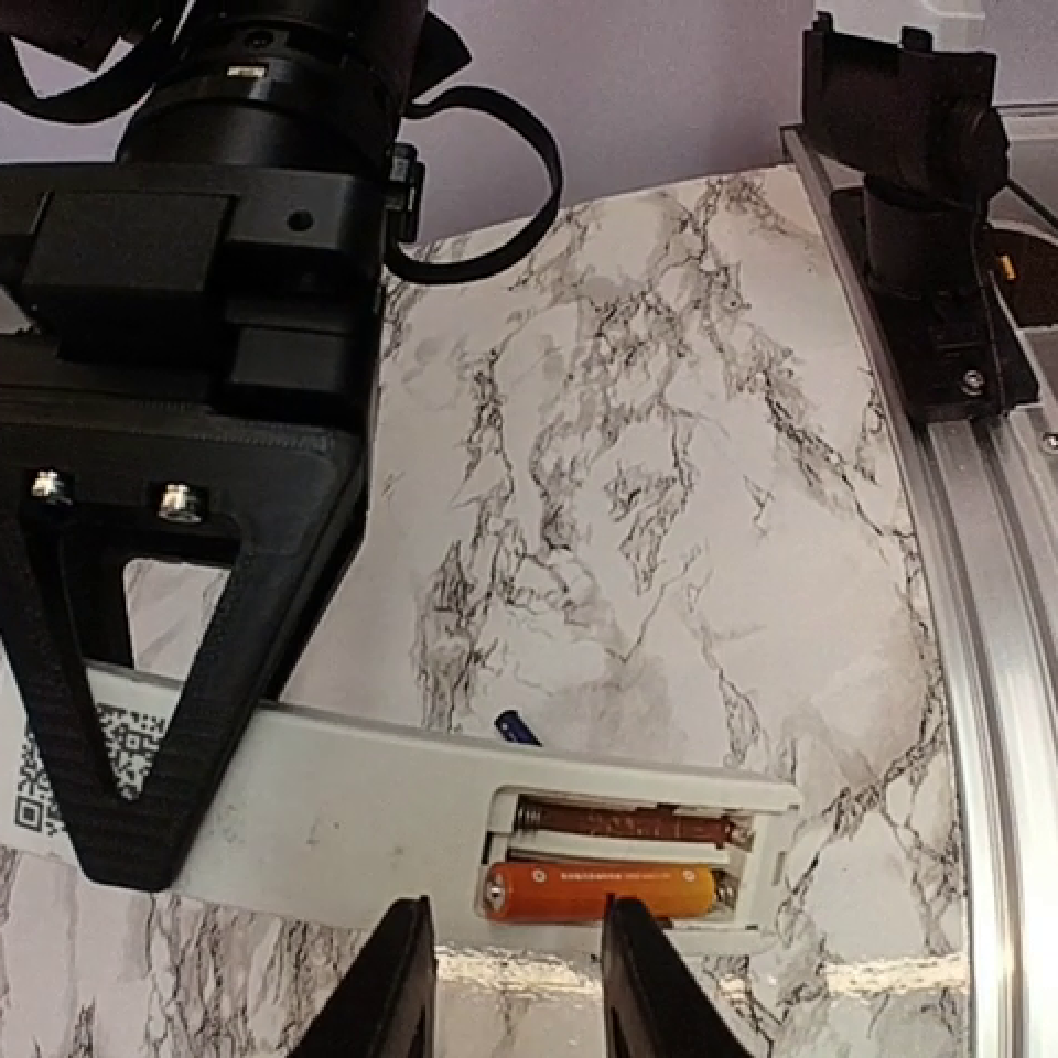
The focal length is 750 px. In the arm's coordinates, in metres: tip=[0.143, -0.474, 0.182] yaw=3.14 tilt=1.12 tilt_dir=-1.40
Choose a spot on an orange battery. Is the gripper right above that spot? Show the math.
Orange battery: at (523, 891)
Going straight down, the gripper lands at: (577, 952)
Gap right in the image ~ -0.005 m
Gap up in the image ~ 0.010 m
Image right, in the arm's axes = (cos(yaw), sin(yaw)) = (cos(3.14), sin(3.14)) = (-1.000, 0.002)
Image up, in the arm's axes = (-sin(yaw), cos(yaw)) = (-0.002, -1.000)
Move = gap right * image right + gap up * image up = -0.005 * (-1.000, 0.002) + 0.010 * (-0.002, -1.000) = (0.005, -0.010) m
New position = tip + move = (0.143, -0.474) + (0.005, -0.010) = (0.148, -0.484) m
Distance to move = sqrt(0.005**2 + (-0.010)**2) = 0.011 m
Lined up (within 0.02 m)? 0.011 < 0.02, so yes
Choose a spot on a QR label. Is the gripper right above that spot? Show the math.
QR label: at (131, 732)
Going straight down, the gripper lands at: (577, 952)
Gap right in the image ~ -0.058 m
Gap up in the image ~ 0.028 m
Image right, in the arm's axes = (cos(yaw), sin(yaw)) = (cos(3.14), sin(3.14)) = (-1.000, 0.002)
Image up, in the arm's axes = (-sin(yaw), cos(yaw)) = (-0.002, -1.000)
Move = gap right * image right + gap up * image up = -0.058 * (-1.000, 0.002) + 0.028 * (-0.002, -1.000) = (0.058, -0.028) m
New position = tip + move = (0.143, -0.474) + (0.058, -0.028) = (0.201, -0.502) m
Distance to move = sqrt(0.058**2 + (-0.028)**2) = 0.064 m
Lined up (within 0.02 m)? 0.064 >= 0.02, so no
